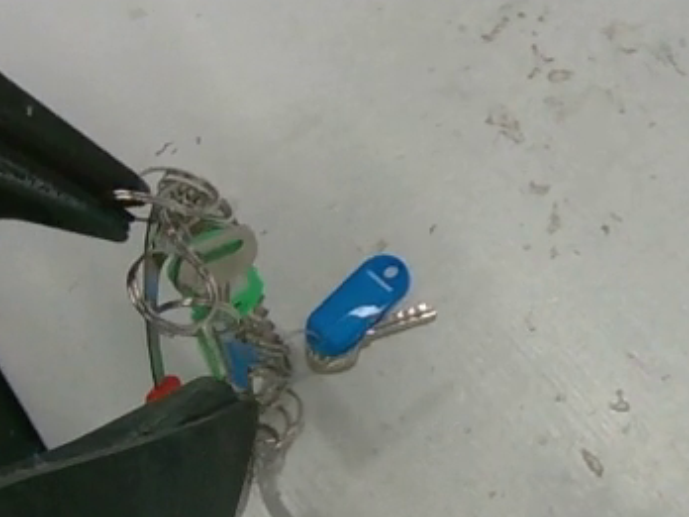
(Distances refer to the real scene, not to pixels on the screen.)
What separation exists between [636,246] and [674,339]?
0.041m

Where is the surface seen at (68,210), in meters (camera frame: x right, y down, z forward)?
(-0.061, -0.011, 0.210)

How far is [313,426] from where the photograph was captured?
0.333 meters

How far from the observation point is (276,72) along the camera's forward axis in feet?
1.340

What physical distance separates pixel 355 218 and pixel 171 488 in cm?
25.3

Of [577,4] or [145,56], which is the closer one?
[577,4]

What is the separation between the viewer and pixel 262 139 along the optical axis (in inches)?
15.56

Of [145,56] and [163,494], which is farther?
[145,56]

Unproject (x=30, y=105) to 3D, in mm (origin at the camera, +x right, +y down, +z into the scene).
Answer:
(-67, -33, 204)

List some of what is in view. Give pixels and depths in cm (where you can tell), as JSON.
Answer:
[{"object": "blue key", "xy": [357, 310], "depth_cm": 34.3}, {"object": "keyring", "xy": [187, 278]}]

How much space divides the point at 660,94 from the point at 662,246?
0.232 feet

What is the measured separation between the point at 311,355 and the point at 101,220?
0.145m

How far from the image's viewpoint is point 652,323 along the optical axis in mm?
308

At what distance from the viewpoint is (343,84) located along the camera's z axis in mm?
395

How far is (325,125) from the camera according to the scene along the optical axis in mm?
389

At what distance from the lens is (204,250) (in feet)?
0.783

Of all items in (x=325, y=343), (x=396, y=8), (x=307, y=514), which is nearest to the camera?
(x=307, y=514)

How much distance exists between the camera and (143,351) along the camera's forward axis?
369 millimetres
